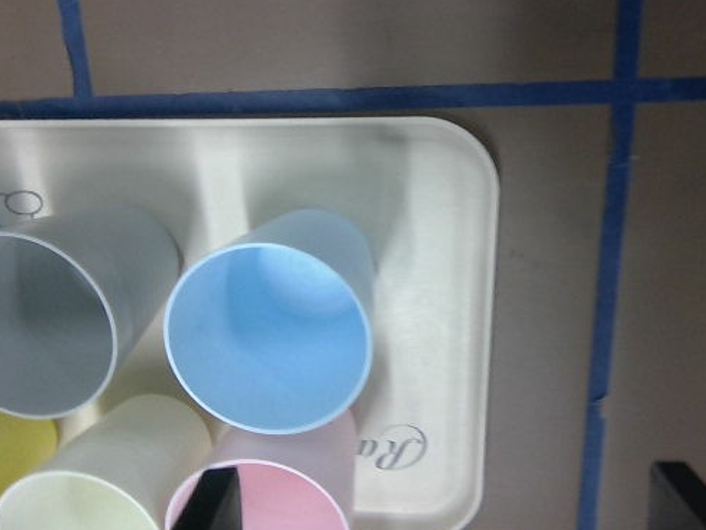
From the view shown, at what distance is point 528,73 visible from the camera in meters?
0.280

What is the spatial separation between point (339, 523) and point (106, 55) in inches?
8.87

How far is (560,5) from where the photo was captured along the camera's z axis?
0.884 ft

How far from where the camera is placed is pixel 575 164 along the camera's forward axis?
29.1 cm

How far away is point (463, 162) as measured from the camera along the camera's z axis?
0.964 ft

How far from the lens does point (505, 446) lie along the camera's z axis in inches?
13.58

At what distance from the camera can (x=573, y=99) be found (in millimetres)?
281

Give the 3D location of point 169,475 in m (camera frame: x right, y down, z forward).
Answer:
(-0.078, 0.090, 0.297)

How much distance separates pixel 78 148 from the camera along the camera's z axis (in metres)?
0.318

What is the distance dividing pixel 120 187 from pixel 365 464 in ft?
0.609

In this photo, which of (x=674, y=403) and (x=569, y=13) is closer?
(x=569, y=13)

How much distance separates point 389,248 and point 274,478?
113 mm

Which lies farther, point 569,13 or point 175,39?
point 175,39

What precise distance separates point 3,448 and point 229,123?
0.183 meters

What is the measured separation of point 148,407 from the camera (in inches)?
13.23

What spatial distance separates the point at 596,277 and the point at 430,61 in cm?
12.5

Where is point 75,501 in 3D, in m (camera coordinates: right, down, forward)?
(-0.122, 0.105, 0.308)

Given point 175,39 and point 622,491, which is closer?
point 175,39

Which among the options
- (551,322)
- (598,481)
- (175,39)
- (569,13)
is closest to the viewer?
(569,13)

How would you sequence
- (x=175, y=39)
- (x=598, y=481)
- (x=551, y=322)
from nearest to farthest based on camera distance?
(x=175, y=39)
(x=551, y=322)
(x=598, y=481)

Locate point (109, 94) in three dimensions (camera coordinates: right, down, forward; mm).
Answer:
(-111, -78, 310)

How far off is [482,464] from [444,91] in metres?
0.183

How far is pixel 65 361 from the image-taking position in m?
0.295
